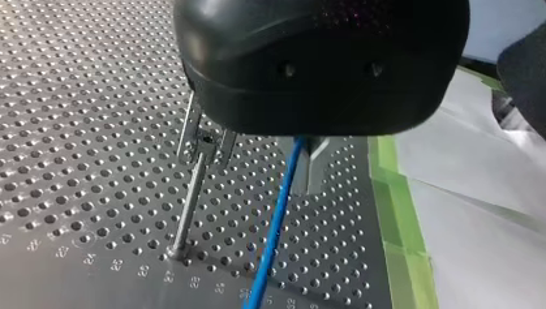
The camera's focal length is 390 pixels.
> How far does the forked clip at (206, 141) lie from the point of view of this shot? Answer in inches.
About 9.6 inches
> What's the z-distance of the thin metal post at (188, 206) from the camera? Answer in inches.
About 11.1 inches
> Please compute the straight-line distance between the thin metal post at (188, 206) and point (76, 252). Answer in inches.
About 3.7 inches
